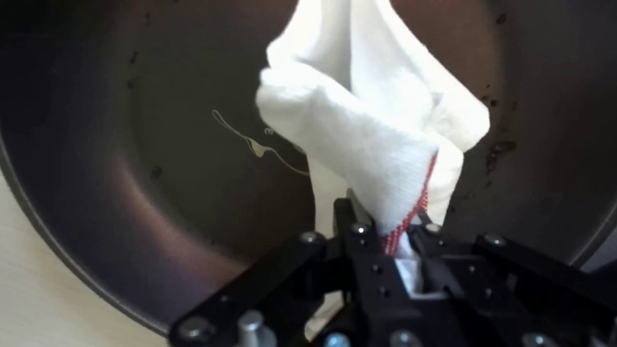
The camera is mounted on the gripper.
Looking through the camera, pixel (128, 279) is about 226 mm away.
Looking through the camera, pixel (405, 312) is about 81 mm away.
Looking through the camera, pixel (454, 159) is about 144 mm away.
